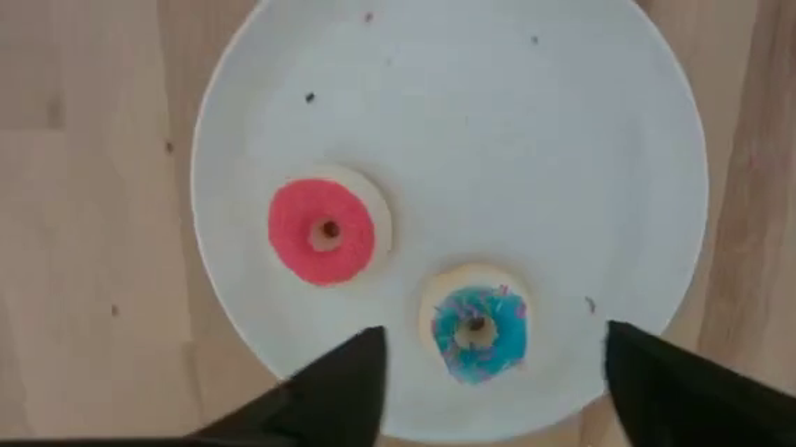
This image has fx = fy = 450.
1. Suppose the blue donut near (476, 302) leans over sideways onto the tiny pink-white donut near (330, 215). Which side of the blue donut near (476, 302) should be propped, left or right, camera's view?
(a) right
(b) left
b
2. In the camera image, is it false that the blue donut near (476, 302) isn't on the tiny pink-white donut near (330, 215)'s left?
(a) yes
(b) no
b
